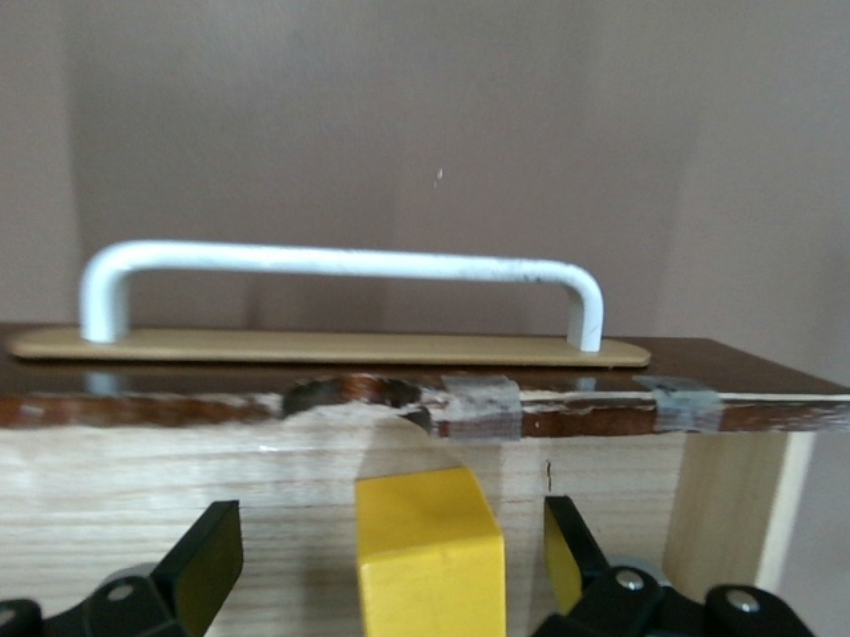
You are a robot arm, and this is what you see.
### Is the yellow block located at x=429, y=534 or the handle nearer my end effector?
the yellow block

